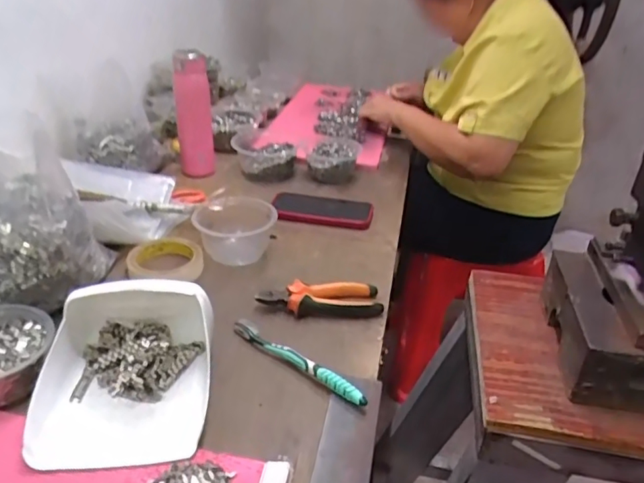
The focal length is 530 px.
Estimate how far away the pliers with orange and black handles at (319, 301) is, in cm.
65.7
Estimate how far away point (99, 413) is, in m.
0.466
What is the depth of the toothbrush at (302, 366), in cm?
56.6
